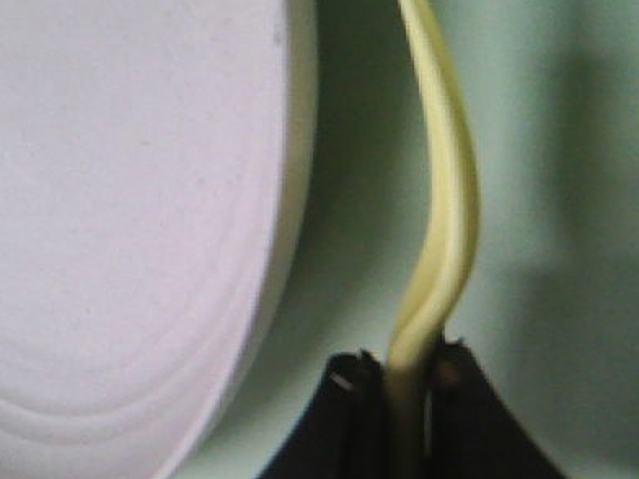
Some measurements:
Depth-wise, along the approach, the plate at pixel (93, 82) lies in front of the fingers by 9 cm.
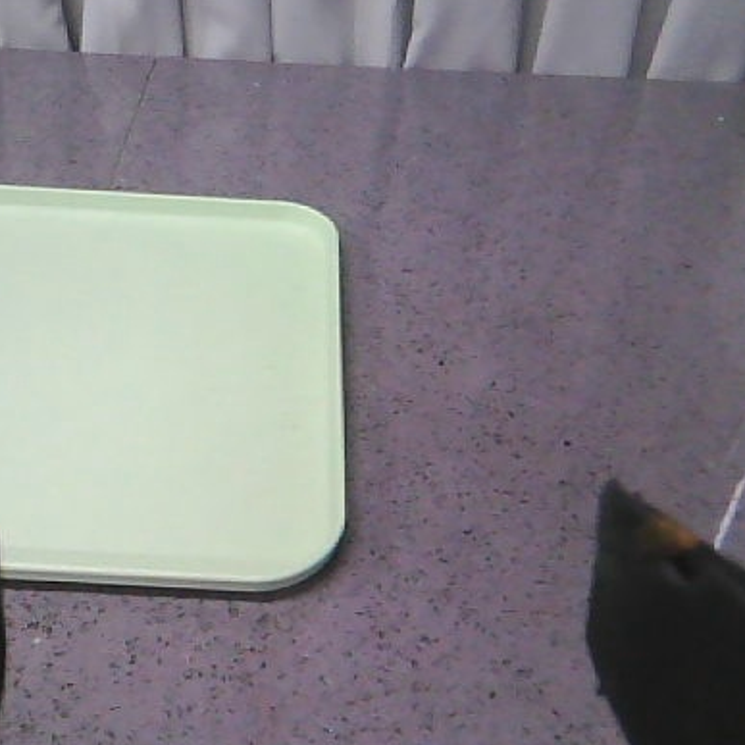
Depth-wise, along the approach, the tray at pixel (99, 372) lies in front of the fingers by 30 cm.
